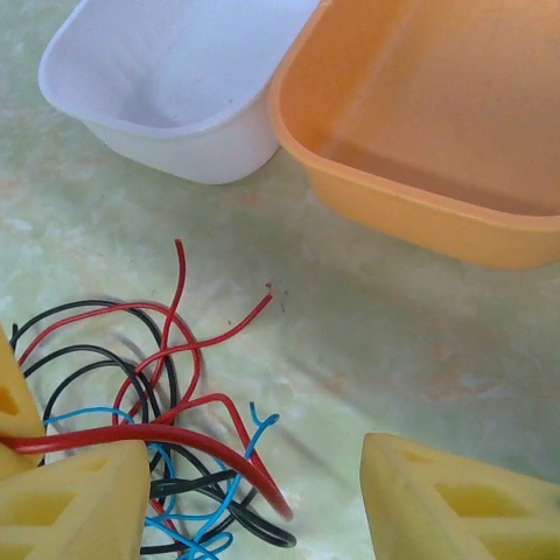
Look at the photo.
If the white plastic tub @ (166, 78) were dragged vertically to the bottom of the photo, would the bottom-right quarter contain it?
no

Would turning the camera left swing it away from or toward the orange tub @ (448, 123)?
away from

